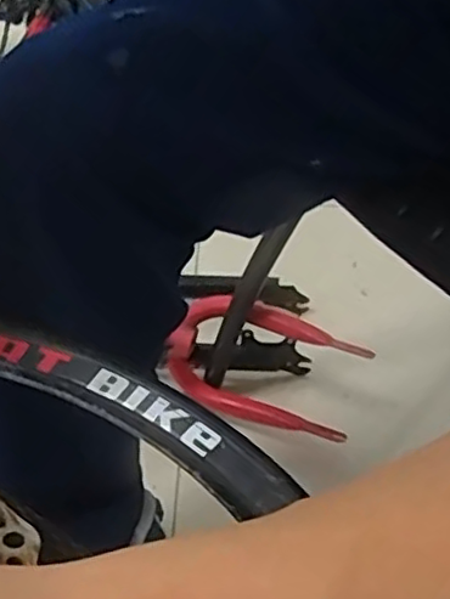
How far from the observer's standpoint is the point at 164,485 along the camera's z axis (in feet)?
2.640

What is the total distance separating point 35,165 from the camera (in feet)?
1.313

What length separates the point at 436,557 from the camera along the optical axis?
17.1cm

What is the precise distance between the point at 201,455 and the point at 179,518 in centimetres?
46.3

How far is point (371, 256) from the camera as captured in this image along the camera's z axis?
1.054 meters

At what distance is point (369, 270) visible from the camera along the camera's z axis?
104.7 centimetres

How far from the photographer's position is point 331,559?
0.561 ft

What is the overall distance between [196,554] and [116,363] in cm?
20.9

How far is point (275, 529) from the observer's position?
0.598 feet

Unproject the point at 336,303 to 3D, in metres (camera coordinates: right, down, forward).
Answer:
(0.150, 0.008, 1.033)

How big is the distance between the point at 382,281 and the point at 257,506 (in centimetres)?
73.8

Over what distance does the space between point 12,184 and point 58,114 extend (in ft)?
0.147

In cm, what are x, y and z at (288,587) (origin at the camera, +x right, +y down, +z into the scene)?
(1.4, 6.6, 16.7)

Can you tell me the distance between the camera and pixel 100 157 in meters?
0.406

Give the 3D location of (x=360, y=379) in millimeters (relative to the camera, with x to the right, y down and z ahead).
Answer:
(163, 100, 914)

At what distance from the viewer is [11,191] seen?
405 millimetres

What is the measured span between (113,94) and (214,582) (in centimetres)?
29.5
